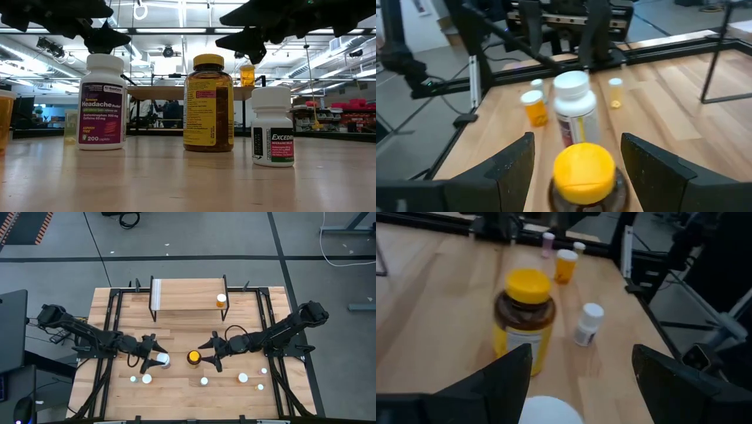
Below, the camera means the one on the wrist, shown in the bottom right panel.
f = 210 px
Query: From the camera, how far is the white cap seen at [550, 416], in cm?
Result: About 13 centimetres.
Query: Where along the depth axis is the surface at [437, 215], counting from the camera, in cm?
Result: The camera is 60 centimetres from the surface at [437, 215].
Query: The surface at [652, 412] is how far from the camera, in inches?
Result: Roughly 3 inches.
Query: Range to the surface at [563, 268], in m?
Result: Approximately 0.48 metres.
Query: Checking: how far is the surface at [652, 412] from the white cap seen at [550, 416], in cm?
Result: About 6 centimetres, straight-line.
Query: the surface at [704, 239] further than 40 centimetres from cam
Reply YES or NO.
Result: YES
